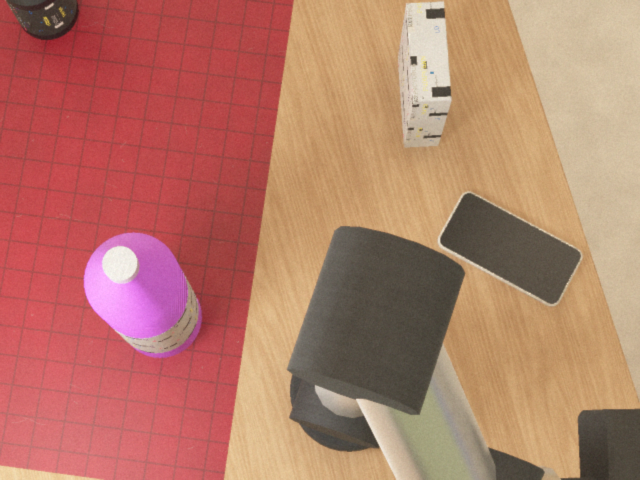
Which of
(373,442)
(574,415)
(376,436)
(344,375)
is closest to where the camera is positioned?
(344,375)

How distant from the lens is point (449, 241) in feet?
4.965

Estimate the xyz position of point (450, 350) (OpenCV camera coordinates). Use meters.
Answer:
(0.141, 0.119, 1.497)

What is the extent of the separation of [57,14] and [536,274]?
593 mm

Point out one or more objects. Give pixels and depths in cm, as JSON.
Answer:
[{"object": "bottle", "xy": [143, 294], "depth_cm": 123.9}, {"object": "phone", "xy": [510, 249], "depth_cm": 151.1}]

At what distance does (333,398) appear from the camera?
1.223 meters

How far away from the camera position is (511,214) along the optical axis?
4.984 feet

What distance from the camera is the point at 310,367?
35.73 inches

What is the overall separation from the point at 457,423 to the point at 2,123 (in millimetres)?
771

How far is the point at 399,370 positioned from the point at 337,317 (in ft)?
0.174

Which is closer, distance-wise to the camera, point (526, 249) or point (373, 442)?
point (373, 442)

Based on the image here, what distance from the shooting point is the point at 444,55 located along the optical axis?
1389 mm

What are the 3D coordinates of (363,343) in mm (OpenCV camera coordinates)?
(28, 67, 900)

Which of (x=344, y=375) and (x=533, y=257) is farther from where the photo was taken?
(x=533, y=257)

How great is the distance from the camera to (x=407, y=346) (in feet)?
2.974

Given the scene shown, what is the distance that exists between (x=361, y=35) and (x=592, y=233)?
0.801 meters

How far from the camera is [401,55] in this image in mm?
1505

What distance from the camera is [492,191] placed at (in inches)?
60.35
